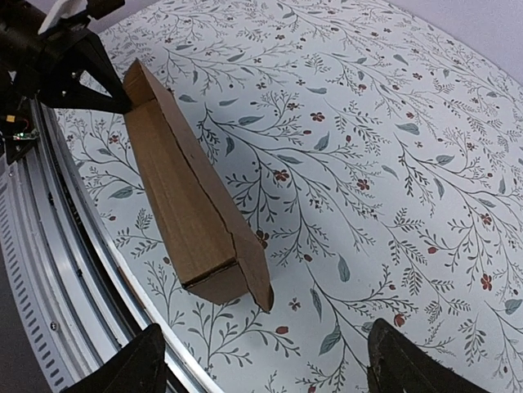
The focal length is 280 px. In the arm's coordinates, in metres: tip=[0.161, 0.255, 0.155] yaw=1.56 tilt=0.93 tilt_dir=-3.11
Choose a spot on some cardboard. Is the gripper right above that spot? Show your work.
Cardboard: at (216, 254)
Spot straight below the gripper: (276, 335)
Offset right in the image ~ -0.031 m
Offset up in the image ~ 0.048 m
Image right, in the arm's axes = (cos(yaw), sin(yaw)) = (cos(1.56), sin(1.56)) = (0.011, 1.000)
Image up, in the arm's axes = (-sin(yaw), cos(yaw)) = (-1.000, 0.011)
Move = offset right * image right + offset up * image up = -0.031 * (0.011, 1.000) + 0.048 * (-1.000, 0.011) = (-0.048, -0.030) m
New position = tip + move = (0.161, 0.255) + (-0.048, -0.030) = (0.113, 0.225) m
Distance to move = sqrt((-0.048)**2 + (-0.030)**2) = 0.057 m
Lined up (within 0.02 m)? 0.057 >= 0.02, so no
